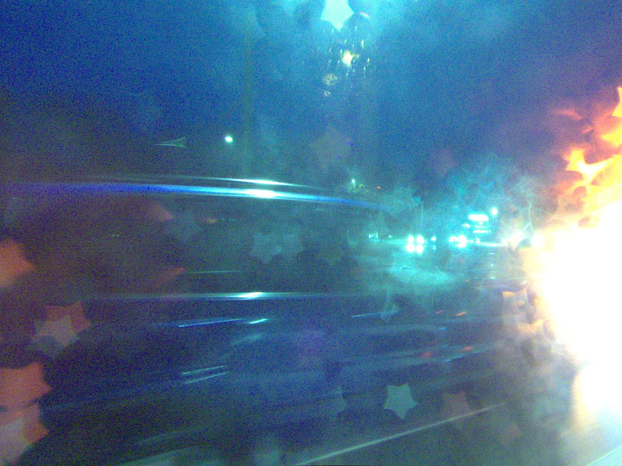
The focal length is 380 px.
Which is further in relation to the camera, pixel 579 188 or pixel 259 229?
pixel 579 188

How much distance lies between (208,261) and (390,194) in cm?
111

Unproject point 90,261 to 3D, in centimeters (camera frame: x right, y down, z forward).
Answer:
(-91, 12, 165)

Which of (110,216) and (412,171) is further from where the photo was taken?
(412,171)

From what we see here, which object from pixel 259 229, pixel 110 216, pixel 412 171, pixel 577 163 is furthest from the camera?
pixel 412 171

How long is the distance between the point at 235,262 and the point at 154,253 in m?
0.35

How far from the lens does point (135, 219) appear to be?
1.73 metres

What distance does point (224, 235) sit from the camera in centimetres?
186

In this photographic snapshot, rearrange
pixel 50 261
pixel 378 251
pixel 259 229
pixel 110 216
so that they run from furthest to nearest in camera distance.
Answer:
pixel 378 251 > pixel 259 229 > pixel 110 216 > pixel 50 261

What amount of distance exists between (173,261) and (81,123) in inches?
27.2

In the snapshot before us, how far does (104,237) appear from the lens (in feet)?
5.36

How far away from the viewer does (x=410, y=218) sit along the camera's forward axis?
243cm

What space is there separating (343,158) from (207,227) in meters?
31.3

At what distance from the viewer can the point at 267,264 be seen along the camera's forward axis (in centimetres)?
306

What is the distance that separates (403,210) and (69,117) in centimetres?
181

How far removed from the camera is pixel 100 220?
1.71 meters

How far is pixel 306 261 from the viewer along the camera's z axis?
7.21 ft

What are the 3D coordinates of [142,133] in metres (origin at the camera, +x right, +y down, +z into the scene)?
(-0.74, -0.43, 1.75)

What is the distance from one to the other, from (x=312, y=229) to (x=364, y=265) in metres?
0.37

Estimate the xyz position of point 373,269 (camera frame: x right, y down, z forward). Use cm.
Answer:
(33, 19, 200)

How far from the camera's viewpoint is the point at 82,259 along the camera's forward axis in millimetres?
1603

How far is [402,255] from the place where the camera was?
7.49 ft

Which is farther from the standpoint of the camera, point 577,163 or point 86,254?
point 577,163
